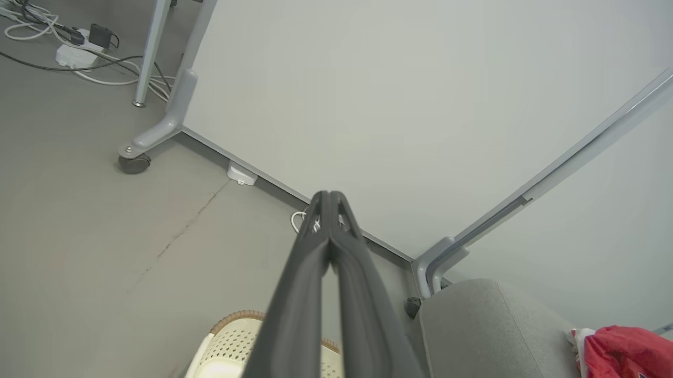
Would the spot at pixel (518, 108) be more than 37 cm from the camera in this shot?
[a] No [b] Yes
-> [b]
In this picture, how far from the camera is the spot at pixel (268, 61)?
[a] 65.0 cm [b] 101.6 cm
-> [a]
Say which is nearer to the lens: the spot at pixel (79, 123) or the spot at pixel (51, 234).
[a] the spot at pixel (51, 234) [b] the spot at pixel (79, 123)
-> [a]
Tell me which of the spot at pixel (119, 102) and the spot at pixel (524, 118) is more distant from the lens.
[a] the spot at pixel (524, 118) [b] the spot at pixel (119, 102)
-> [b]
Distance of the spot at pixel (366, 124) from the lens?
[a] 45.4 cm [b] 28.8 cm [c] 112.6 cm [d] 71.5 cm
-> [d]
